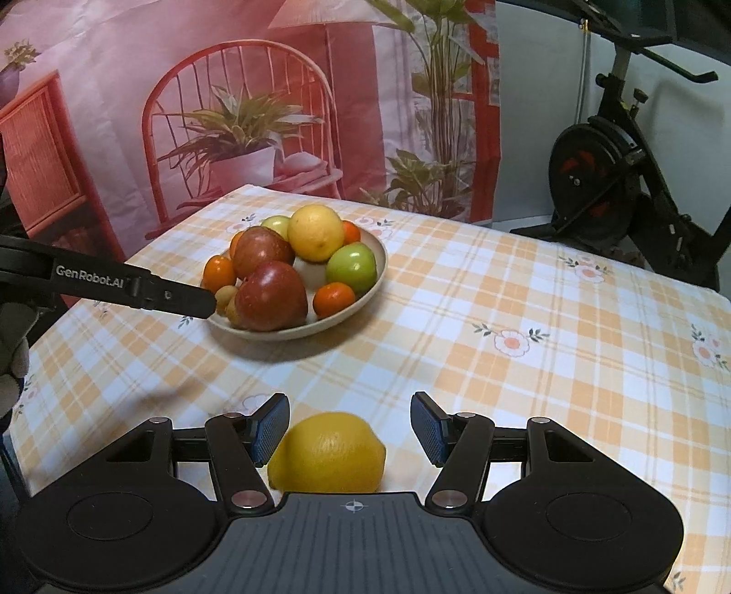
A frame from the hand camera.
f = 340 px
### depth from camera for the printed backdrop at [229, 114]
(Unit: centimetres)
56.5

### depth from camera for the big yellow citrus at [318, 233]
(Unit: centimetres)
30.6

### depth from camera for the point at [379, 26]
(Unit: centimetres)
54.2

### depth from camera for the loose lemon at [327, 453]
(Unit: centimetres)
15.4

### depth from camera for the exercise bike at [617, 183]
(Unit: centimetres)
82.2

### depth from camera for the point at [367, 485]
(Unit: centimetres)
15.8

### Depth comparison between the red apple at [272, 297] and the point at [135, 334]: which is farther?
point at [135, 334]

